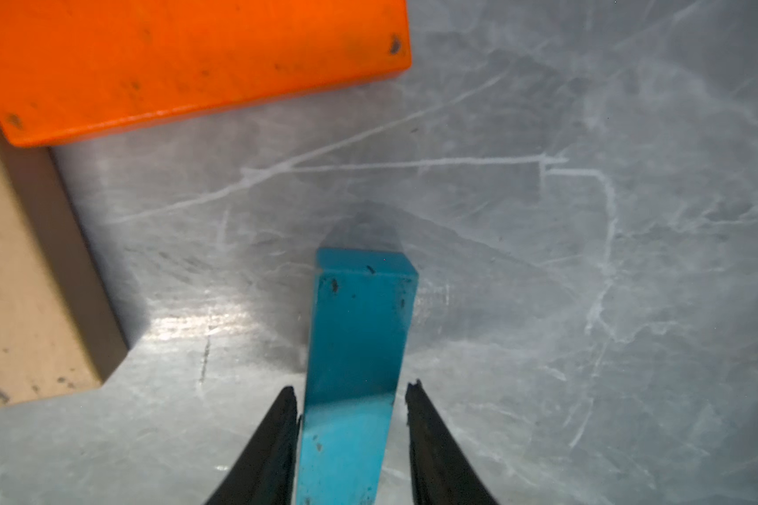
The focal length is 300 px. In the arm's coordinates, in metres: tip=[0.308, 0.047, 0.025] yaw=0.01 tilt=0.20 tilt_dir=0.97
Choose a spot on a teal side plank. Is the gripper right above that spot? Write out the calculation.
Teal side plank: at (367, 283)
Where the gripper would land: (355, 404)
Offset right in the picture ≈ 0.002 m
Offset up in the picture ≈ 0.042 m
Picture right, in the arm's axes = (cos(yaw), sin(yaw)) = (cos(0.01), sin(0.01)) = (1.000, 0.010)
Picture up, in the arm's axes = (-sin(yaw), cos(yaw)) = (-0.010, 1.000)
Move = offset right · picture right + offset up · picture up = 0.002 · (1.000, 0.010) + 0.042 · (-0.010, 1.000) = (0.002, 0.042) m
New position = tip + move = (0.308, 0.047) + (0.002, 0.042) = (0.310, 0.089) m
Distance to move = √(0.002² + 0.042²) = 0.042 m
Lined up (within 0.02 m)? 0.042 ≥ 0.02, so no
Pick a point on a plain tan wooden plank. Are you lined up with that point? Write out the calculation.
Plain tan wooden plank: at (28, 323)
Where the gripper would land: (355, 404)
Offset right in the picture ≈ -0.085 m
Offset up in the picture ≈ 0.033 m
Picture right, in the arm's axes = (cos(yaw), sin(yaw)) = (cos(0.01), sin(0.01)) = (1.000, 0.010)
Picture up, in the arm's axes = (-sin(yaw), cos(yaw)) = (-0.010, 1.000)
Move = offset right · picture right + offset up · picture up = -0.085 · (1.000, 0.010) + 0.033 · (-0.010, 1.000) = (-0.085, 0.032) m
New position = tip + move = (0.308, 0.047) + (-0.085, 0.032) = (0.223, 0.079) m
Distance to move = √((-0.085)² + 0.032²) = 0.091 m
Lined up (within 0.02 m)? 0.091 ≥ 0.02, so no
